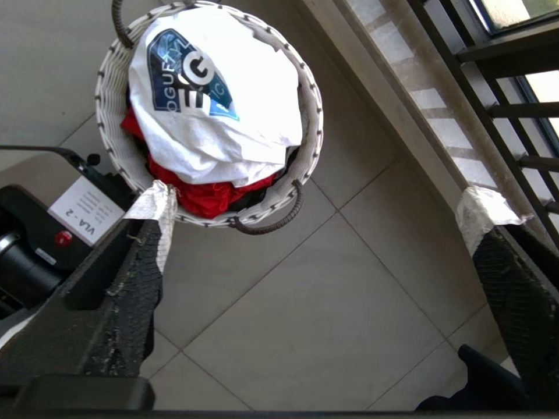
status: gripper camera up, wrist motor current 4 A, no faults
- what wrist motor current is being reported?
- 4 A
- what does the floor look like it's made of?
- ceramic or stone tiles
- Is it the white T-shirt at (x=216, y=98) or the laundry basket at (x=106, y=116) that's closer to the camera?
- the white T-shirt
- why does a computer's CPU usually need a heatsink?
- It carries away the heat the CPU makes so the chip doesn't overheat or slow down.
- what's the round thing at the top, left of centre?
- a basket of clothes
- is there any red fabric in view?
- Yes, there is.
